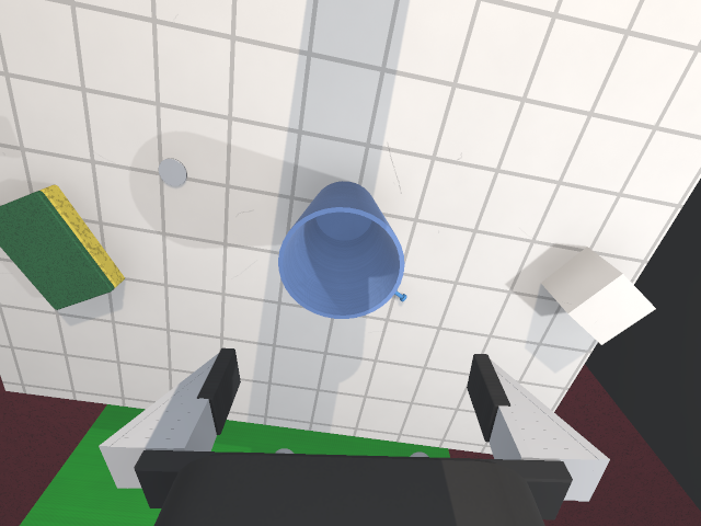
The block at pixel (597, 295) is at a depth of 305mm.
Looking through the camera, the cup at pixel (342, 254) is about 315mm away.
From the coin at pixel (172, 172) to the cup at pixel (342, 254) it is 155mm.
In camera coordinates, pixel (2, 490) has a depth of 1791mm.
